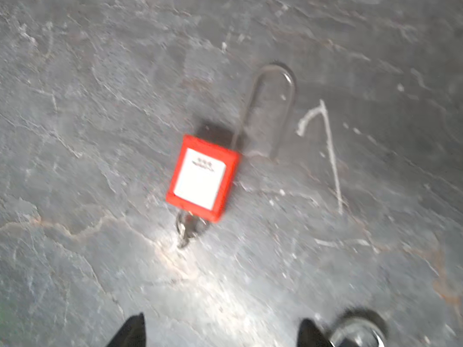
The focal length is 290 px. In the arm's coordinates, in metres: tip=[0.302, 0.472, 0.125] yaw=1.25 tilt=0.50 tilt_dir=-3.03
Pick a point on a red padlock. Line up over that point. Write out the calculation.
Red padlock: pixel (208, 162)
Spot straight below the gripper: (253, 239)
Offset right in the image ≈ -0.027 m
Offset up in the image ≈ 0.051 m
Image right, in the arm's axes = (cos(yaw), sin(yaw)) = (cos(1.25), sin(1.25)) = (0.315, 0.949)
Image up, in the arm's axes = (-sin(yaw), cos(yaw)) = (-0.949, 0.315)
Move = offset right × image right + offset up × image up = -0.027 × (0.315, 0.949) + 0.051 × (-0.949, 0.315) = (-0.057, -0.010) m
New position = tip + move = (0.302, 0.472) + (-0.057, -0.010) = (0.245, 0.462) m
Distance to move = √((-0.057)² + (-0.010)²) = 0.058 m
Lined up before the move (within 0.02 m)? 0.058 ≥ 0.02, so no
